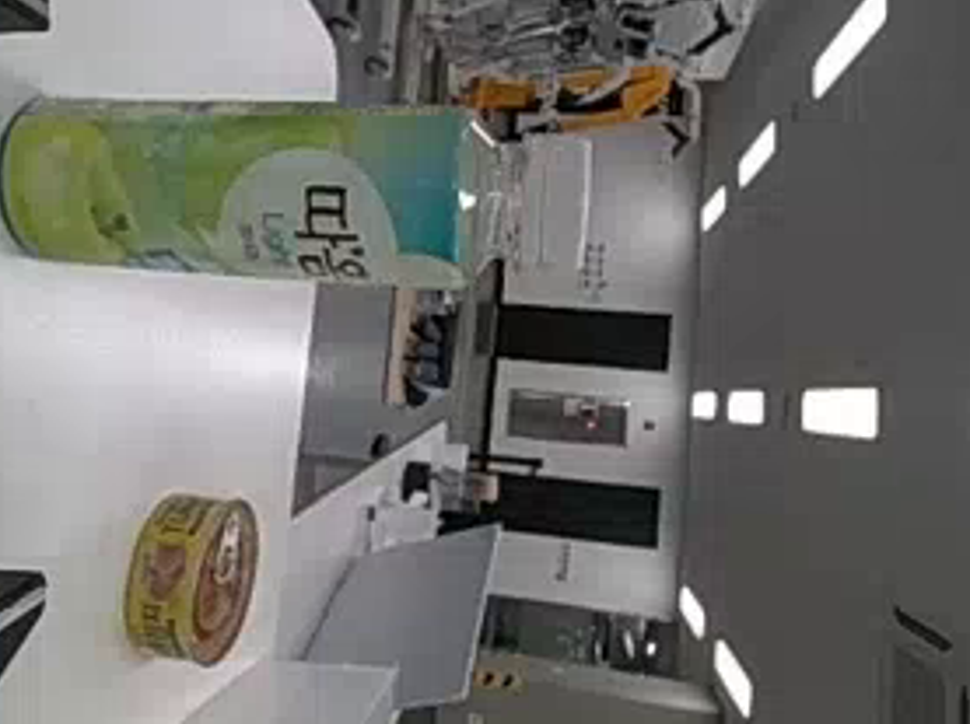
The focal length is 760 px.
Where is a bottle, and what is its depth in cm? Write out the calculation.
Position in the image: (225, 190)
Edge pixels: (243, 276), (252, 105)
Size in the image = sqrt((252 - 243)^2 + (276 - 105)^2) = 171 px
Real size: about 5.2 cm
Distance = focal length * real size / size in the image = 760 * 5.2 / 171 = 23.1 cm
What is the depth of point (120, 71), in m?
0.305
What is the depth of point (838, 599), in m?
4.543
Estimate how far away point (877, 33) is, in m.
4.827
